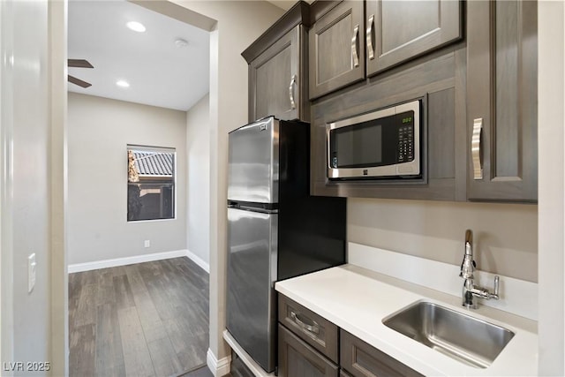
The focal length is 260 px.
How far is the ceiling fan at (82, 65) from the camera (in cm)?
264.3
